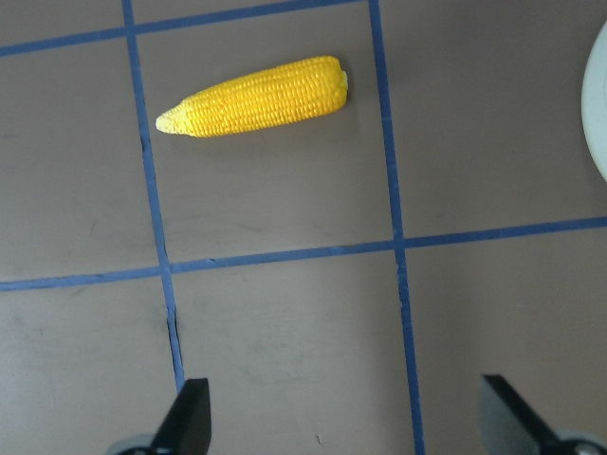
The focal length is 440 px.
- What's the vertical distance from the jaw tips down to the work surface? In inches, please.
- 11.0 inches
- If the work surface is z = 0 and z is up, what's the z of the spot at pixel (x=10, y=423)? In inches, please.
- 0.0 inches
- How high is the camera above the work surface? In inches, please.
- 17.1 inches
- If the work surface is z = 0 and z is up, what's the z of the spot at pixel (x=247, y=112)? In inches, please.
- 1.6 inches
